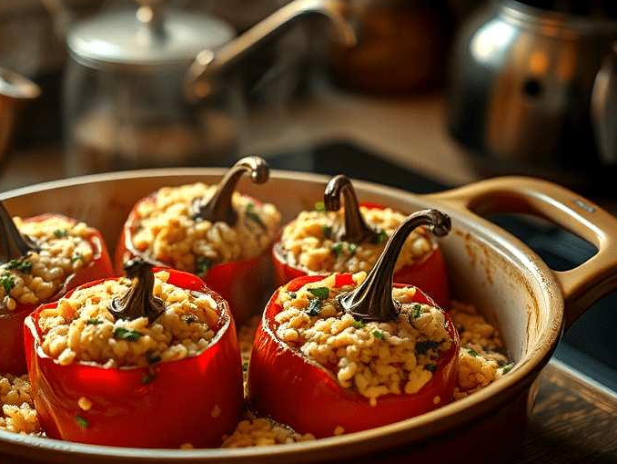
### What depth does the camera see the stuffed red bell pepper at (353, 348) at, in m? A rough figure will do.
0.53

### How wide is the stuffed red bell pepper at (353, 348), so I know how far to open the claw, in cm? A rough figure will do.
8

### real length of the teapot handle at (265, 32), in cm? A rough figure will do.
11

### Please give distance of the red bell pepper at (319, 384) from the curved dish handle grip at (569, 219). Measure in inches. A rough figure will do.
7

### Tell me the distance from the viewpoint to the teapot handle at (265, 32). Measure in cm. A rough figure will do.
83

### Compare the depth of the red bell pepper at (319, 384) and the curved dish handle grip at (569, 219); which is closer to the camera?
red bell pepper

